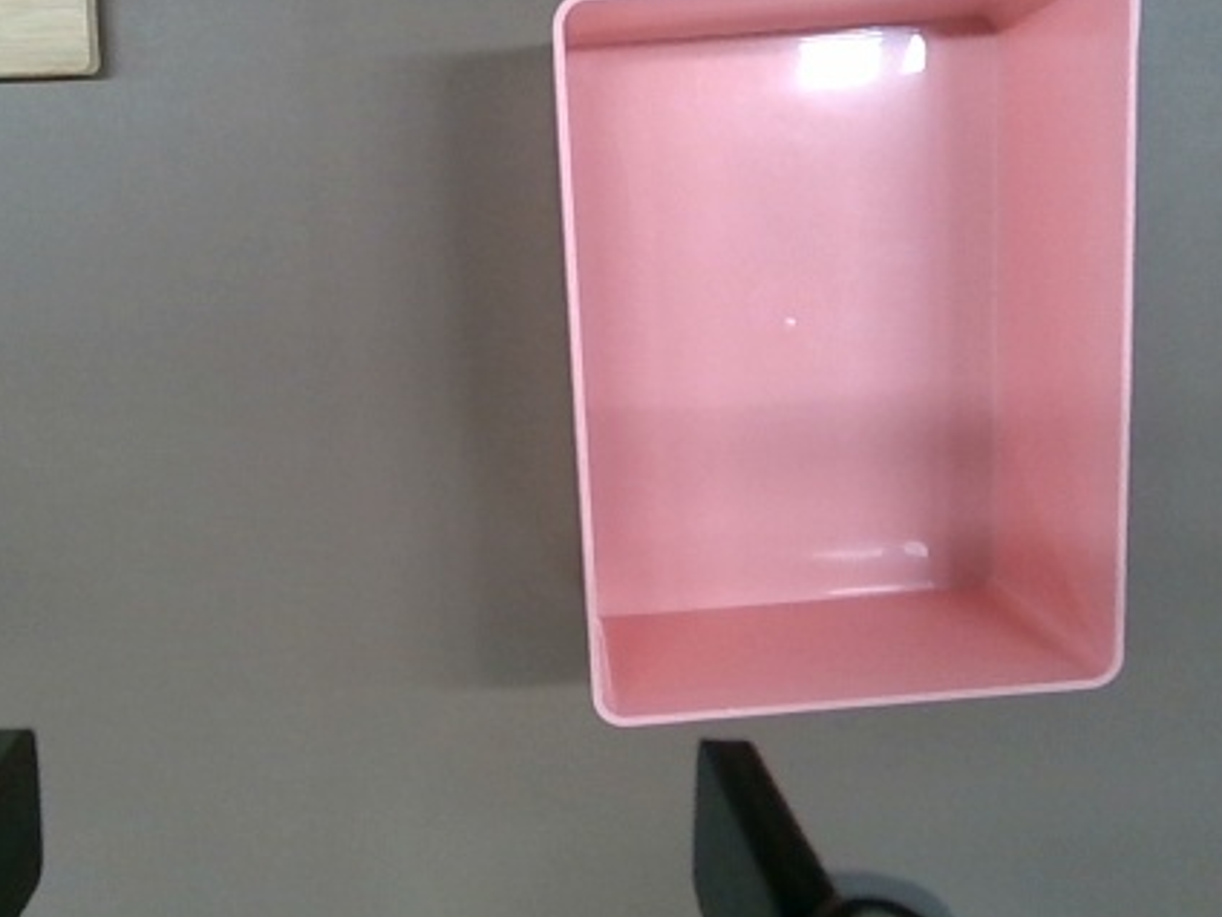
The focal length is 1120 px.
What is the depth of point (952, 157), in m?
0.559
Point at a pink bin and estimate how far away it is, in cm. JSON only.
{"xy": [851, 188], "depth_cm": 56.1}
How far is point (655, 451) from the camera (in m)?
0.581
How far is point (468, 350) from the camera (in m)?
0.575
